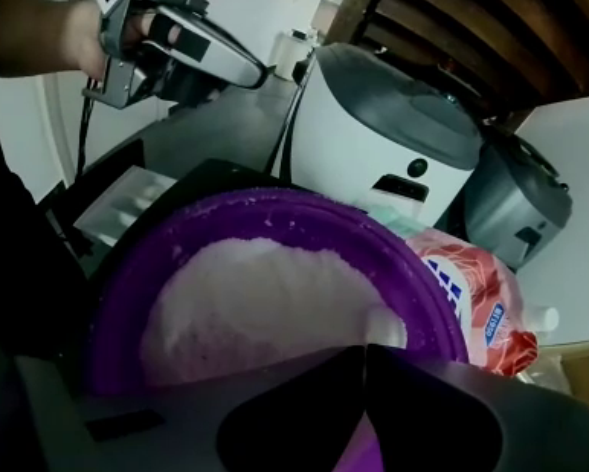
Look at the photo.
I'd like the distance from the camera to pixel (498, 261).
It's 16.0 centimetres away.
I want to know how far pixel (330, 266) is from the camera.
Pixel (330, 266) sits about 16.9 centimetres away.
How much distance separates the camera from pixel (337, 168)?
Approximately 51.6 centimetres.
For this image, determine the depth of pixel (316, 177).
I'd say 55.8 centimetres.
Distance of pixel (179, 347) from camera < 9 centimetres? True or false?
False.
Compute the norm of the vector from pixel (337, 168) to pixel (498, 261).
I get 41.1 centimetres.
